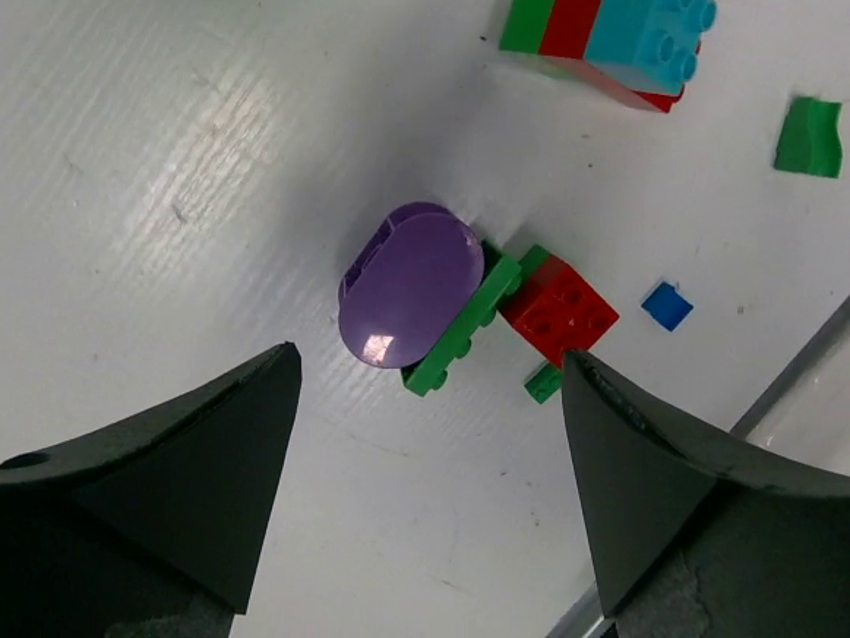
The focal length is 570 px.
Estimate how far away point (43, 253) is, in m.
0.211
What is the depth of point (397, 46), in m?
0.213
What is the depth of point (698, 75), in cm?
23.8
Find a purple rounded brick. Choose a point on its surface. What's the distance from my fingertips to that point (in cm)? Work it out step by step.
Where the fingertips would meet: at (428, 358), depth ~ 14.9 cm
Purple rounded brick: at (416, 272), depth ~ 20.6 cm
Ahead = object depth - fingertip depth = 20.6 - 14.9 = 5.7 cm
Right of the fingertips ~ -0.7 cm
Down from the fingertips ~ -2.4 cm
Total distance = sqrt(ahead**2 + right**2 + down**2) = sqrt(5.7**2 + (-0.7)**2 + (-2.4)**2) = 6.2 cm
